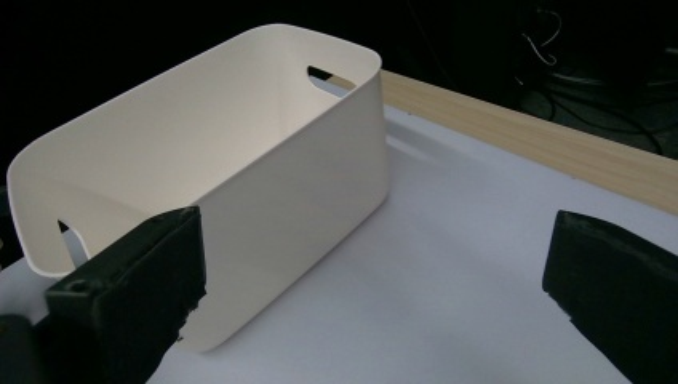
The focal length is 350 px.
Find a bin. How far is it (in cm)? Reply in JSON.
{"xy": [264, 160], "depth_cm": 21.2}
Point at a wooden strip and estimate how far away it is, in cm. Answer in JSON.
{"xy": [546, 148], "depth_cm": 39.1}
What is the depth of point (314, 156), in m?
0.241
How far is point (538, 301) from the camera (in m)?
0.263
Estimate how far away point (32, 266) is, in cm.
17.8
